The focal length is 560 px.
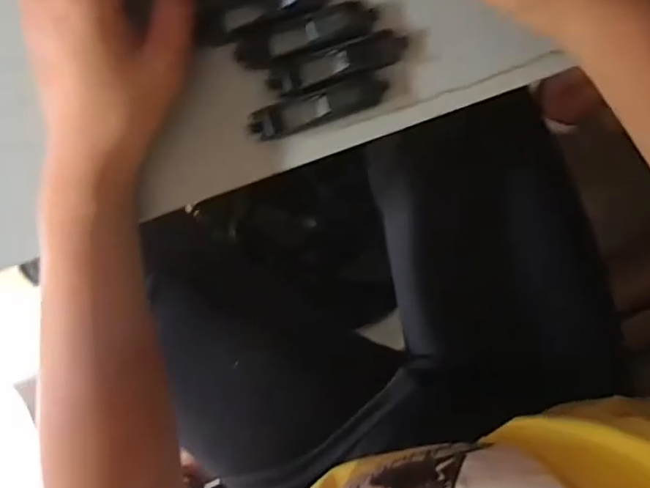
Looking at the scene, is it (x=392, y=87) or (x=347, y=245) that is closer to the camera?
(x=392, y=87)

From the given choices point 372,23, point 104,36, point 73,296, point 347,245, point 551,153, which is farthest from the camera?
point 347,245

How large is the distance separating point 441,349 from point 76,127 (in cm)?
34.5

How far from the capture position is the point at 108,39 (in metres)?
0.240

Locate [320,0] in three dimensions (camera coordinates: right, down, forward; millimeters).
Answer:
(-2, -125, 291)

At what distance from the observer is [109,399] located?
0.273 m

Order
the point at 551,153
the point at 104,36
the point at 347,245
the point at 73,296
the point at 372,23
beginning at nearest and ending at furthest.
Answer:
the point at 104,36
the point at 73,296
the point at 372,23
the point at 551,153
the point at 347,245

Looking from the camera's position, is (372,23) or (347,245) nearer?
(372,23)

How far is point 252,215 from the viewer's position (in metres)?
0.627

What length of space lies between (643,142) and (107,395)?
293mm

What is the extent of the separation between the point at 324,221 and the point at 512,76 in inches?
12.93

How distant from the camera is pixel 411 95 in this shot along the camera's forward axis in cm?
30.8

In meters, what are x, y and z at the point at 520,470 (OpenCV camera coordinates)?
(0.101, 0.117, 0.291)

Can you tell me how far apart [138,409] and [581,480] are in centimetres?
22.3

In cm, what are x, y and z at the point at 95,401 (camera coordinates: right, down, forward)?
(-11.0, 7.5, 27.0)

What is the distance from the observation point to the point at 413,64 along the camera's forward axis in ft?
0.991

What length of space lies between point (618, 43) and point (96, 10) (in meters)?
0.221

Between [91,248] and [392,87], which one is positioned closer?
[91,248]

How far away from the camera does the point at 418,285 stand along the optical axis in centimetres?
48.3

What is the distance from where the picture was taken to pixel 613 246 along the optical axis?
647 mm

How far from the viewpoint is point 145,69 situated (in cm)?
25.3

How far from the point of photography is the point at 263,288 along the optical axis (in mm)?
502
